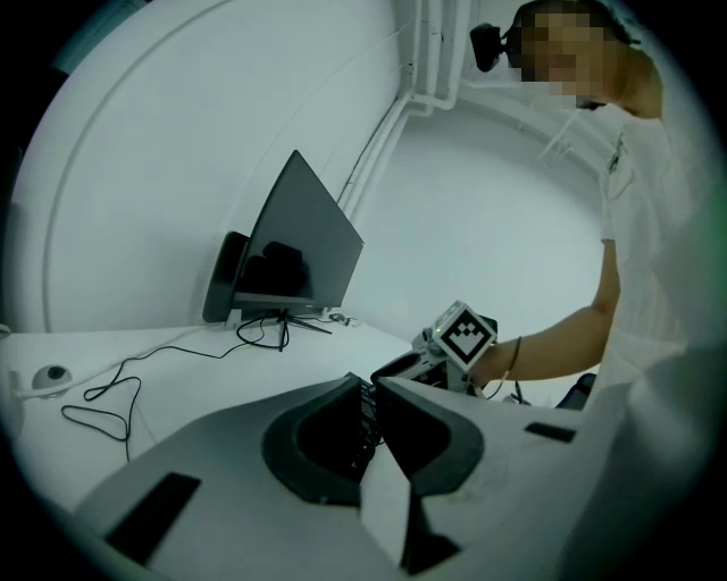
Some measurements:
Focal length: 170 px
the spot at pixel (328, 330) z-depth	77.3 centimetres.
the spot at pixel (471, 281) depth estimate	118.4 centimetres.
measured depth of the spot at pixel (381, 176)	119.3 centimetres.
further back: the spot at pixel (281, 166) or the spot at pixel (470, 313)	The spot at pixel (281, 166).
lens-to-spot at pixel (475, 381) distance	20.9 centimetres.
the spot at pixel (437, 296) camera distance	122.4 centimetres.
